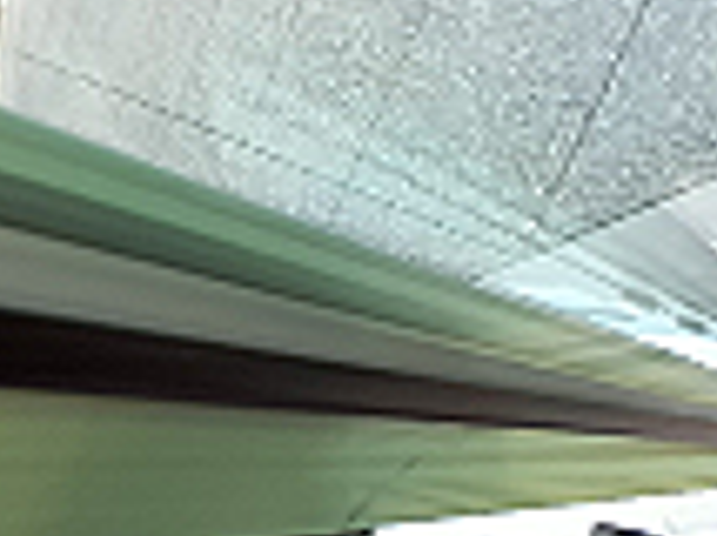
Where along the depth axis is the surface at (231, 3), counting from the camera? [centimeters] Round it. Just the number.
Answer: 153
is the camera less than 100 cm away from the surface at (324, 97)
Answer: no
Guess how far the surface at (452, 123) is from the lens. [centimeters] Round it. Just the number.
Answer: 115
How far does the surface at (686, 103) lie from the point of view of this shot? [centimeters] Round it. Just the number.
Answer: 98
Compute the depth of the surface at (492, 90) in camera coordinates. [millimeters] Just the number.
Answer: 1102
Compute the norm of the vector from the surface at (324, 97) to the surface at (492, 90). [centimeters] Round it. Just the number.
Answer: 41
